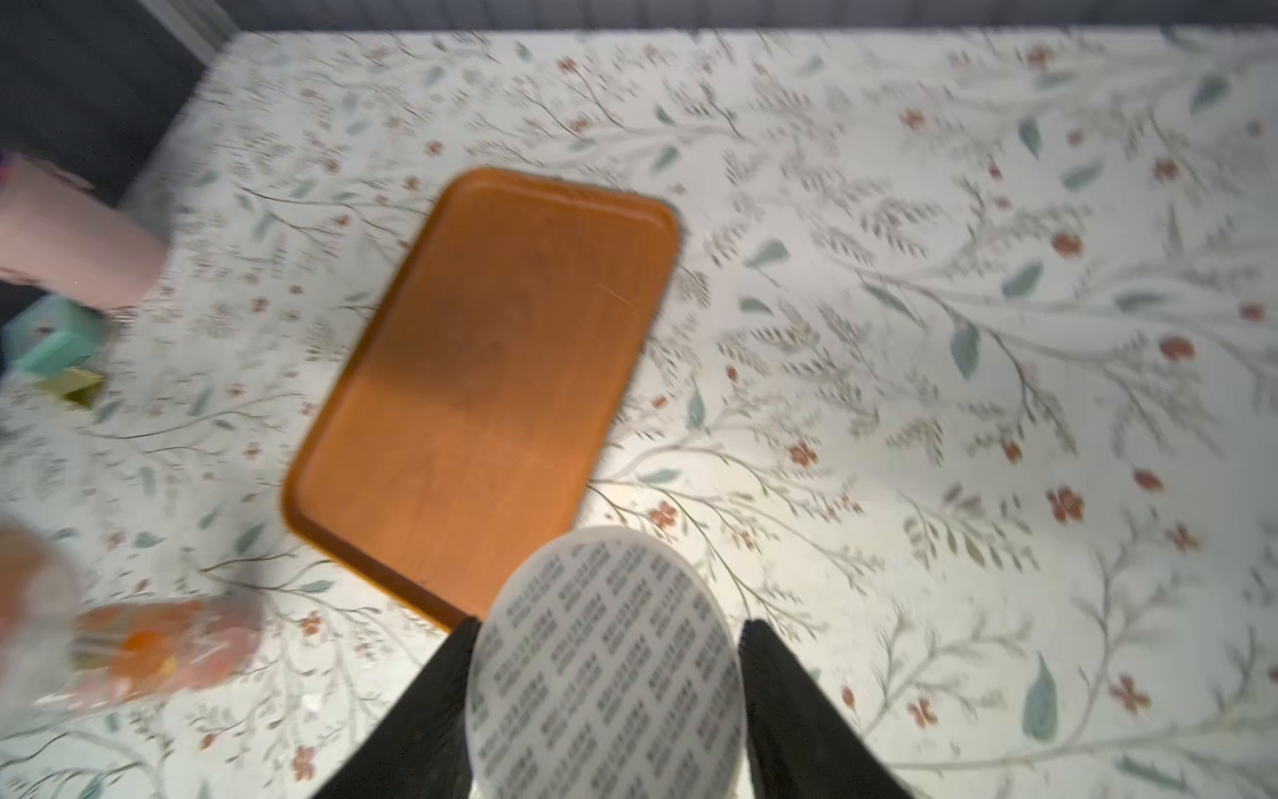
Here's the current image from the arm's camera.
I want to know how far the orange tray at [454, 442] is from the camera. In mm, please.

317mm

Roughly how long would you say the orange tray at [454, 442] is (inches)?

12.2in

